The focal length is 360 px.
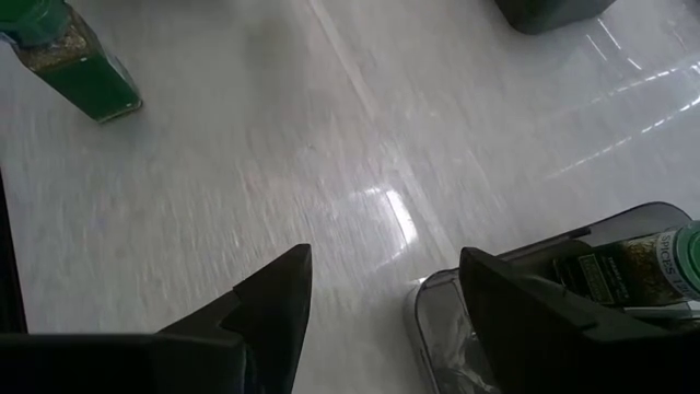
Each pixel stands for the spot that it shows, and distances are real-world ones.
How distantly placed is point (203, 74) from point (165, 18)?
0.276ft

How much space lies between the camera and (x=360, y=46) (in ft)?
1.185

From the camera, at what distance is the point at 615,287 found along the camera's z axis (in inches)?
9.19

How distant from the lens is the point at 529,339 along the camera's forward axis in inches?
2.80

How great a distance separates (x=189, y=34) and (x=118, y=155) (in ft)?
0.467

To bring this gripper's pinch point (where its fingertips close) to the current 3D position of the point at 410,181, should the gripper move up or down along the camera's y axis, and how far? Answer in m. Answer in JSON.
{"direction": "up", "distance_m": 0.034}

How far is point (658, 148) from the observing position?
339mm

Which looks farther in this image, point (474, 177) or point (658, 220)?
point (474, 177)

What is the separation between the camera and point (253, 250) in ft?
0.956

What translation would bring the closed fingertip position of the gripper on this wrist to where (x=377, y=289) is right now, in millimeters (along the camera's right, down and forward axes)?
(8, 55, 176)

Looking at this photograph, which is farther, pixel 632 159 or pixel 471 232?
pixel 632 159

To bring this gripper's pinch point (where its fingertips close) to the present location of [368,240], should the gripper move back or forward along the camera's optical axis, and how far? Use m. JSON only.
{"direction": "forward", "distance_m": 0.189}

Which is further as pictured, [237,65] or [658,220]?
[237,65]

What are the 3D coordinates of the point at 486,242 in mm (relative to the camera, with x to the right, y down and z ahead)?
(112, 38, 302)

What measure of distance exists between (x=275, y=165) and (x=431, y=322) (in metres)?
0.186

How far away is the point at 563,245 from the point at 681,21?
33.1 cm

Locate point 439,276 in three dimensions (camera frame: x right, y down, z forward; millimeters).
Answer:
(69, 64, 291)

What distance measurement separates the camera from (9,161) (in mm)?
307

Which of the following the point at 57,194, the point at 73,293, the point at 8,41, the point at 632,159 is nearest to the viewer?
the point at 8,41

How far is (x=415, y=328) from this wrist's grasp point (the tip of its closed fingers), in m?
0.191

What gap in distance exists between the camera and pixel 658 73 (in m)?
0.368

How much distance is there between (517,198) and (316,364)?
221 millimetres

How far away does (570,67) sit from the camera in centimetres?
36.5

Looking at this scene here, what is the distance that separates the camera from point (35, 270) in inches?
11.01

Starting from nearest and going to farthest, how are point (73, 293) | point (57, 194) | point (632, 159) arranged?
point (73, 293), point (57, 194), point (632, 159)

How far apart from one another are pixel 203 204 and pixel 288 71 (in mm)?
151

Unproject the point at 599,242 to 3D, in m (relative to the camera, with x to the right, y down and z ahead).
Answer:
(0.173, 0.031, 0.249)
